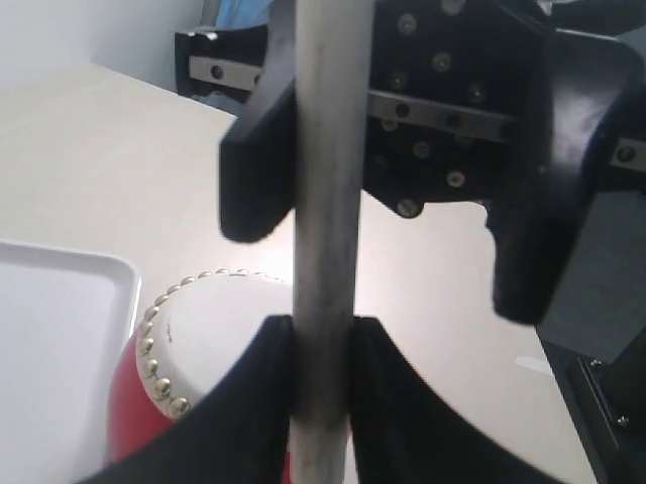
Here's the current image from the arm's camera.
<question>At which pixel can you see the tray, and how far away, in meters?</question>
<answer>61,334, 0.359 m</answer>
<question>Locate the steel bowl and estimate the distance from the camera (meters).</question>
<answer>No steel bowl in view</answer>
